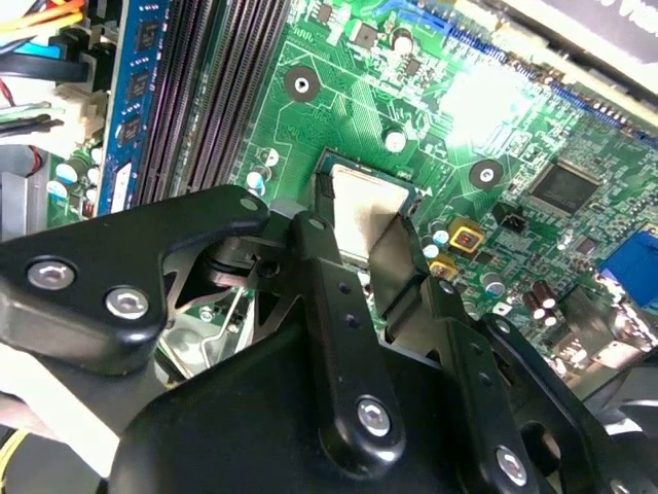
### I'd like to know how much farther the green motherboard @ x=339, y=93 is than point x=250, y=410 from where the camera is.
7.5 centimeters

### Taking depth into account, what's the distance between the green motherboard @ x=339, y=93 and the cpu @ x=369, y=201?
4.0 centimeters

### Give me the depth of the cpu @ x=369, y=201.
15.2 centimeters

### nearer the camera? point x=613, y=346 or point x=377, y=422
point x=377, y=422

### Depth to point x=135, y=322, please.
6.3 centimeters

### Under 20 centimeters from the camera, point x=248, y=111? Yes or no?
yes

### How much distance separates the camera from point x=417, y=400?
8.1 centimeters

